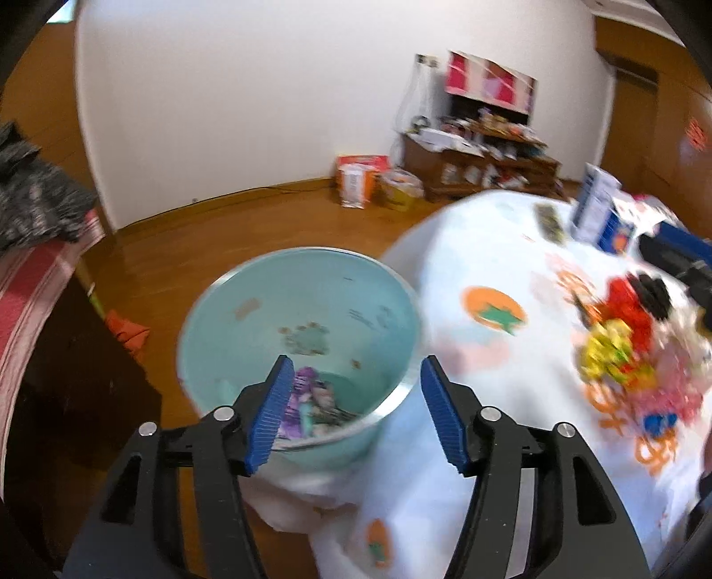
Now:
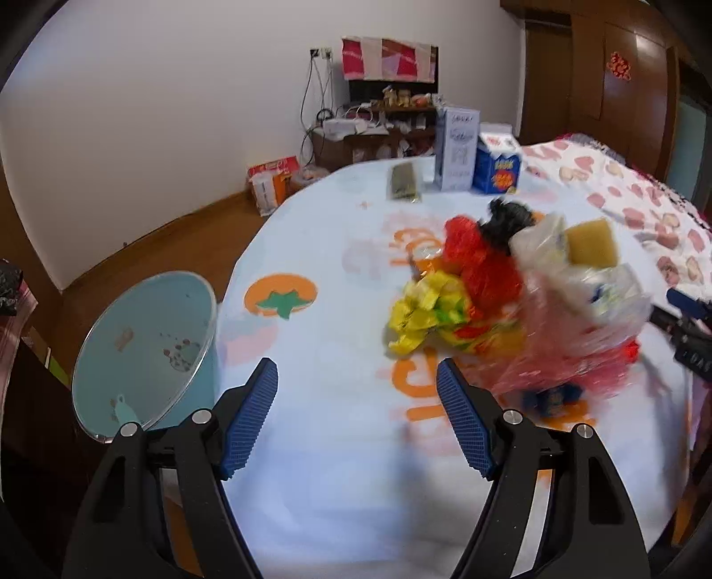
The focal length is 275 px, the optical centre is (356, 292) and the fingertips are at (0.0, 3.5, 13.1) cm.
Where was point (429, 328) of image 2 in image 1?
[609, 362]
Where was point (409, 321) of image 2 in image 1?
[600, 354]
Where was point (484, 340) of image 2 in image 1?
[632, 376]
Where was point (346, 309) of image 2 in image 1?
[549, 334]
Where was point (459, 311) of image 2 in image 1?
[626, 352]
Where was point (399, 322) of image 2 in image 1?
[593, 353]
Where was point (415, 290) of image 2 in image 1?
[609, 332]
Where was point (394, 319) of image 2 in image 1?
[590, 350]
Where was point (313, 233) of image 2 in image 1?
[498, 254]
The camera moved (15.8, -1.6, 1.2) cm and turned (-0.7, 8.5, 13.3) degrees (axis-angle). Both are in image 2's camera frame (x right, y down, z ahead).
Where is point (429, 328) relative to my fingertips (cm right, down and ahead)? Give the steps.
Match in image 1: (609, 362)
Lens distortion: too large to triangulate
Depth by eye ≈ 18.1 cm
Right of the camera = (x − centre x) × depth / focal length = (429 − 356) × 18.1 / 275 = 4.8 cm
Down from the camera = (y − centre y) × depth / focal length = (328 − 292) × 18.1 / 275 = 2.4 cm
Offset = (right, down, depth) − fingertips = (4.8, 2.4, 18.1) − (0.0, 3.5, 13.1) = (4.8, -1.1, 5.0) cm
If I closed now, would that point be between the fingertips? no
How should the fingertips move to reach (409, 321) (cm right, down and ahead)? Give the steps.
Match in image 1: (600, 354)
Lens distortion: too large to triangulate
Depth by eye ≈ 18.2 cm
Right of the camera = (x − centre x) × depth / focal length = (409 − 356) × 18.2 / 275 = 3.5 cm
Down from the camera = (y − centre y) × depth / focal length = (321 − 292) × 18.2 / 275 = 1.9 cm
Offset = (right, down, depth) − fingertips = (3.5, 1.9, 18.2) − (0.0, 3.5, 13.1) = (3.5, -1.6, 5.1) cm
If I closed now, would that point be between the fingertips? no
